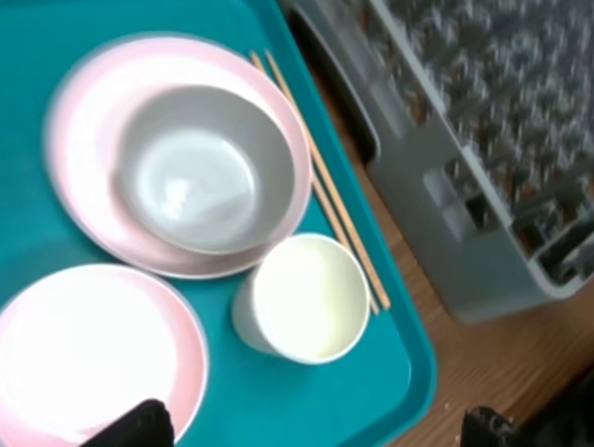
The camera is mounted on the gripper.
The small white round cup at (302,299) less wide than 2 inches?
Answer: No
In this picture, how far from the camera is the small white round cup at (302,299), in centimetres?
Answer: 31.9 centimetres
